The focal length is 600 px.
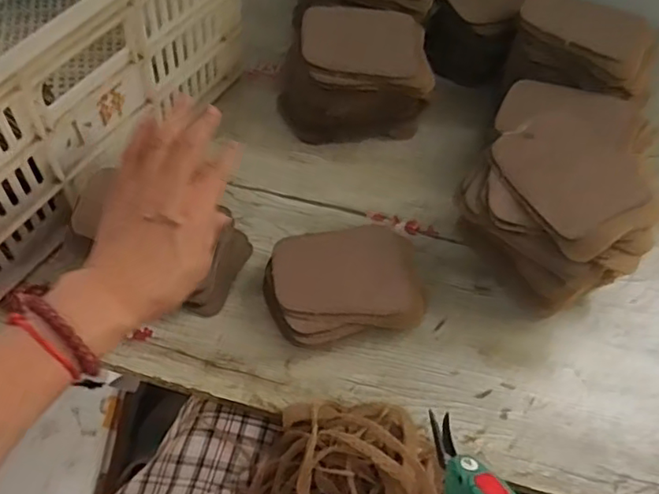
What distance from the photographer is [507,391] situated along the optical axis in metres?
0.503

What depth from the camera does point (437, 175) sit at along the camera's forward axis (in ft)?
2.092

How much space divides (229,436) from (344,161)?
31.1cm

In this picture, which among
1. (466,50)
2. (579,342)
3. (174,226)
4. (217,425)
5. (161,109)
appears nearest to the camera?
(174,226)

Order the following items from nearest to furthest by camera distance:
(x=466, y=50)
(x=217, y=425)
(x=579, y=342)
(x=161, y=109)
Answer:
1. (x=217, y=425)
2. (x=579, y=342)
3. (x=161, y=109)
4. (x=466, y=50)

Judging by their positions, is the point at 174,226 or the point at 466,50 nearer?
the point at 174,226

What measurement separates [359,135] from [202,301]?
0.848 ft

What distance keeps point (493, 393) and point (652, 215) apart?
185mm

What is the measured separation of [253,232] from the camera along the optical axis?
1.878ft

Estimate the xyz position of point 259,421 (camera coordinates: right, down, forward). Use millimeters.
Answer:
(-58, 144, 482)

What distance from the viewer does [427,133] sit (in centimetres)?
67.8

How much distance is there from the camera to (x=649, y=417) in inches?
19.80

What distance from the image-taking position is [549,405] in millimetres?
497

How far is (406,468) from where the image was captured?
16.68 inches

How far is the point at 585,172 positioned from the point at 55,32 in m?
0.410

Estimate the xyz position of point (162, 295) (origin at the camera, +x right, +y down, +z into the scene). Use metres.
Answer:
(-0.107, 0.031, 0.379)

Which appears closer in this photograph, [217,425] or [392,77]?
[217,425]

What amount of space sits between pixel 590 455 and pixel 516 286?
0.157 m

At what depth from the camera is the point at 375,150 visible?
65.4 cm

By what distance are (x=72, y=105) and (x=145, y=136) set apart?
11.4cm

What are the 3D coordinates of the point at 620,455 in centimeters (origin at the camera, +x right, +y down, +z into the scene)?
(23.2, 16.7, 48.1)

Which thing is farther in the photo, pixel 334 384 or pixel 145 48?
pixel 145 48

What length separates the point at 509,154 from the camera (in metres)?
0.506
